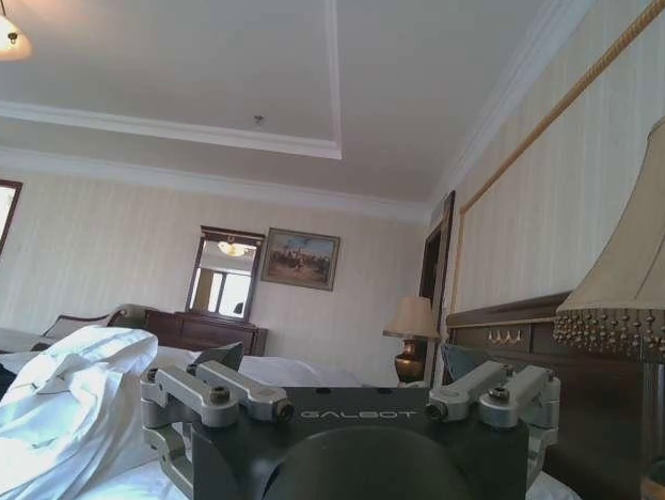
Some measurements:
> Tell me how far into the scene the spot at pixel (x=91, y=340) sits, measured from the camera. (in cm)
approximately 113.8 centimetres
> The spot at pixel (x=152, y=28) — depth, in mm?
approximately 2526 millimetres
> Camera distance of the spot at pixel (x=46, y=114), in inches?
approximately 151.9 inches
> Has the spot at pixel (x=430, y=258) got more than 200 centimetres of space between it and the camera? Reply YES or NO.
YES
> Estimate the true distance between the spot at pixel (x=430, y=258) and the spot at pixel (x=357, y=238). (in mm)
approximately 809 millimetres
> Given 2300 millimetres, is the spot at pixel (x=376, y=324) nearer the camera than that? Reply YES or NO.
NO
